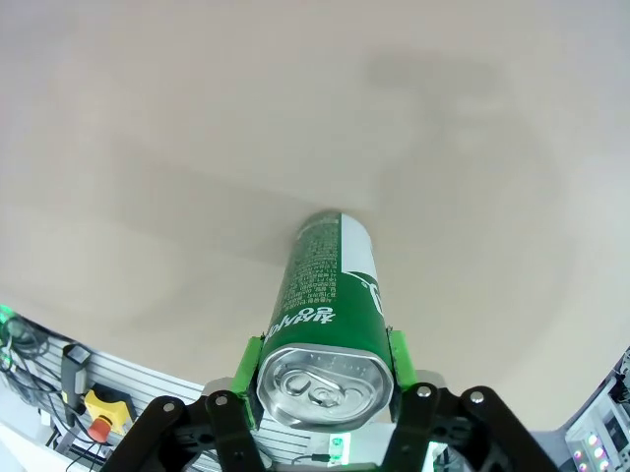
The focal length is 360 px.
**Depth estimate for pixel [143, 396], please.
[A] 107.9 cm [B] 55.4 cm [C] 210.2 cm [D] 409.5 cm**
[B]

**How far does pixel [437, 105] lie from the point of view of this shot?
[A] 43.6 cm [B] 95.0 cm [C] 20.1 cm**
[C]

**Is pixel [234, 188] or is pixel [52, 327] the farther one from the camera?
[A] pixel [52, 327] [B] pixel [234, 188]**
[A]

